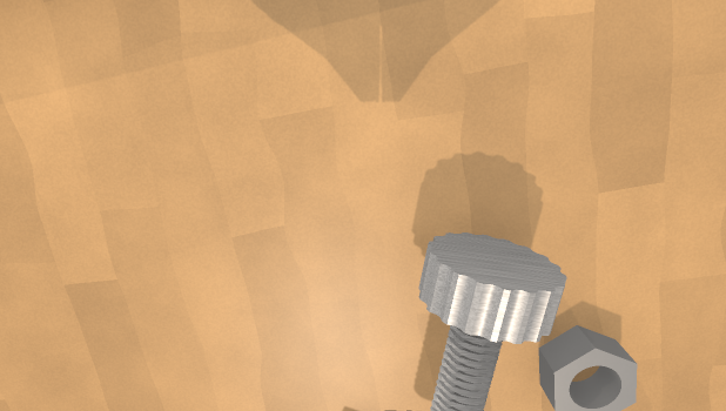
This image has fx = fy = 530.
The range offset of the nut at (x=593, y=389) beyond the bolt at (x=486, y=305) is 48 mm.
The distance separating the nut at (x=593, y=389) and point (x=306, y=312) is roughly 101 mm.
Of point (x=306, y=312) and point (x=511, y=330), the one sitting further away is point (x=306, y=312).
The camera's distance to point (x=21, y=352) comes out to 179 mm.
